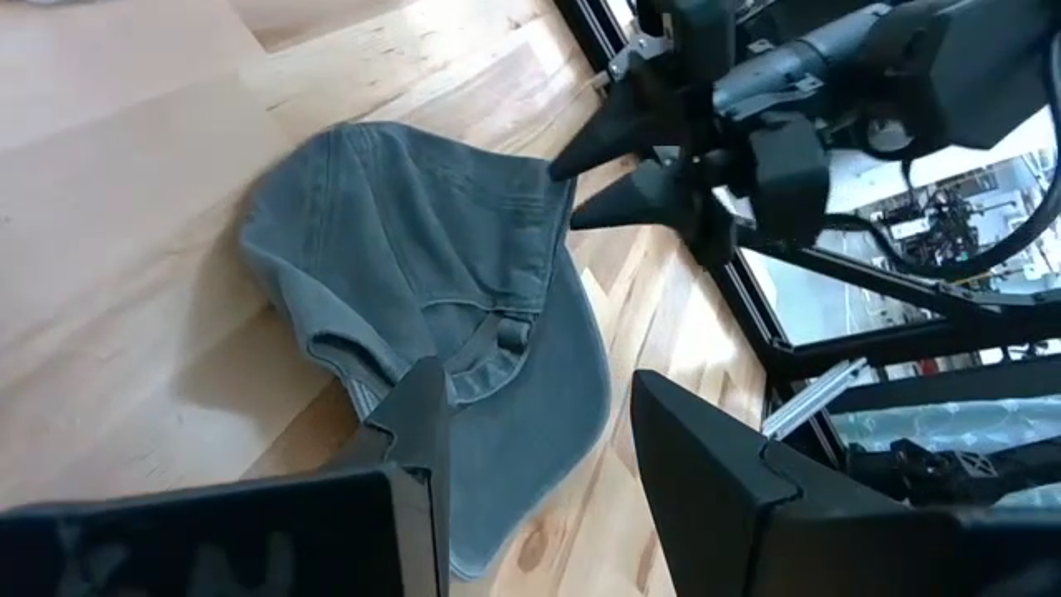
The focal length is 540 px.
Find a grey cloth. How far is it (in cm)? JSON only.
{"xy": [406, 224], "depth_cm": 29.5}
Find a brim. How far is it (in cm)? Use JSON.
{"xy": [524, 433], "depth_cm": 31.7}
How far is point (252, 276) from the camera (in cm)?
23.5
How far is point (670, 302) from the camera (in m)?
0.557
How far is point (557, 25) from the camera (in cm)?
54.4
